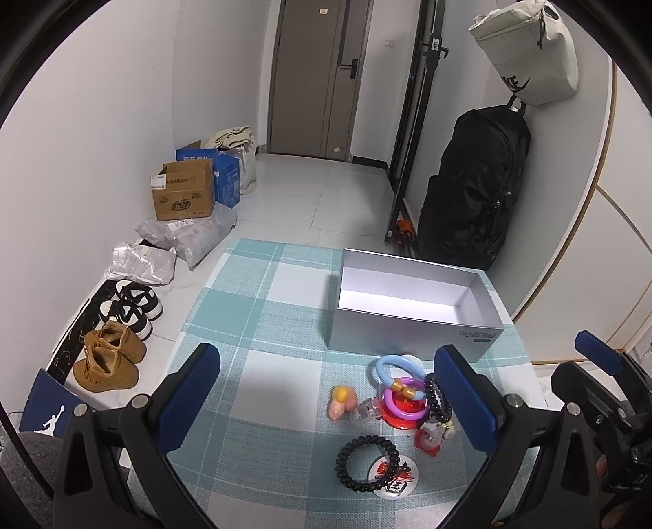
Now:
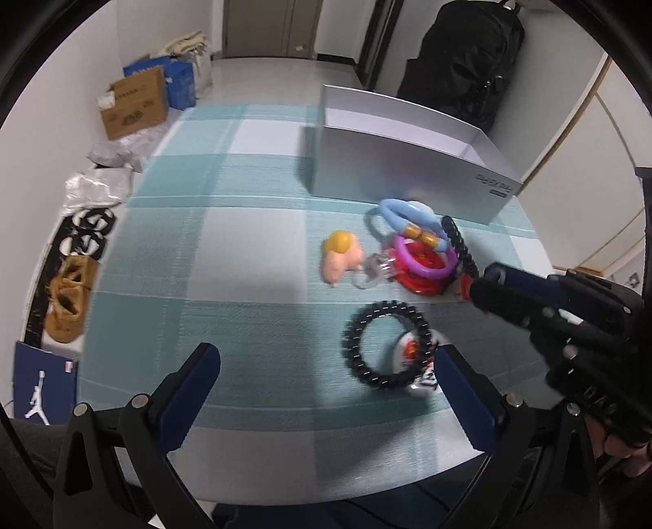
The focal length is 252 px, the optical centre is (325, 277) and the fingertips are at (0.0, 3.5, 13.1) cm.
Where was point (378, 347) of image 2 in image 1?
[360, 465]
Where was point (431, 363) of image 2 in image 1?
[396, 478]
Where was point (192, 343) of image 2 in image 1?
[231, 446]
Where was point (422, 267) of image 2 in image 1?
[401, 412]
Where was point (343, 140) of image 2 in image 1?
[350, 317]
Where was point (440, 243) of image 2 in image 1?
[417, 395]
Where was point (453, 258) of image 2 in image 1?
[426, 406]
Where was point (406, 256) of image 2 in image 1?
[390, 404]
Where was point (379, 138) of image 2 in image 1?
[377, 314]
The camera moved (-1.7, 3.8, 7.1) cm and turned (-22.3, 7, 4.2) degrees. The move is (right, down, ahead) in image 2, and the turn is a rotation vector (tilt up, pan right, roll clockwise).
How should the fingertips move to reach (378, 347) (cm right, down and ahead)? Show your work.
Match in image 1: (360, 465)
Lens distortion: too large to triangulate
Depth: about 14.0 cm
Right of the camera: about 3.1 cm
Down from the camera: about 4.1 cm
Offset = (right, down, depth) - fingertips = (3.1, 4.1, 14.0) - (0.0, 3.5, 13.1) = (3.1, 0.6, 0.9) cm
If I closed now, would that point be between the fingertips? maybe
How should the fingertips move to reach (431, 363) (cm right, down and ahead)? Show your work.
Match in image 1: (396, 478)
Lens distortion: too large to triangulate
Depth: about 13.3 cm
Right of the camera: about 6.2 cm
Down from the camera: about 5.1 cm
Offset = (right, down, depth) - fingertips = (6.2, 5.1, 13.3) - (0.0, 3.5, 13.1) = (6.2, 1.6, 0.2) cm
If I closed now, would that point be between the fingertips? no
